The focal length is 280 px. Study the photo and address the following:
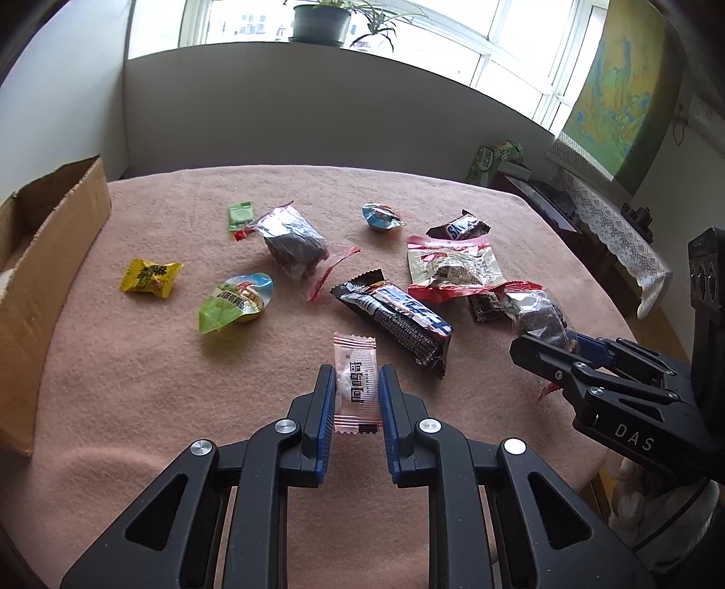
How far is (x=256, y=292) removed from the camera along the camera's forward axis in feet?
0.495

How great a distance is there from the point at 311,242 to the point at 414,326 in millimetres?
84

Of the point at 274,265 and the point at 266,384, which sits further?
the point at 274,265

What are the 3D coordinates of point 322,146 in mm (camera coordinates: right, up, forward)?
(-97, 429, 685)

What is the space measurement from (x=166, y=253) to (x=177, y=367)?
0.336 ft

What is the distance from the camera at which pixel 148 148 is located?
1.642 ft

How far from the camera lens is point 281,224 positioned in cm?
17.5

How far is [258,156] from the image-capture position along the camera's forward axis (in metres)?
0.649

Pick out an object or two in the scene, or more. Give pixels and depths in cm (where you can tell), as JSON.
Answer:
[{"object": "yellow candy", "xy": [152, 276], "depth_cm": 15.0}, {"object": "small pink sachet candy", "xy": [355, 384], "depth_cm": 11.0}, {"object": "open cardboard box", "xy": [45, 253]}, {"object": "black chocolate bar", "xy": [394, 317], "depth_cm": 15.9}]

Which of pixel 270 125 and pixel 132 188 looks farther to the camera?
pixel 270 125

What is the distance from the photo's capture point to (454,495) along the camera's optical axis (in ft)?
0.164

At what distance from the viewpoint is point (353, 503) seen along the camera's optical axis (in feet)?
0.335

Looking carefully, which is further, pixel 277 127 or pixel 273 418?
pixel 277 127

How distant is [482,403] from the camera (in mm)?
152

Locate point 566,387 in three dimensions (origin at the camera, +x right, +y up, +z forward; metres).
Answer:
(0.101, -0.042, 0.103)

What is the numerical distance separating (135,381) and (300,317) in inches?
4.23

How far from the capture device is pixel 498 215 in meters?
0.355

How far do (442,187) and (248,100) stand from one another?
21.17 inches
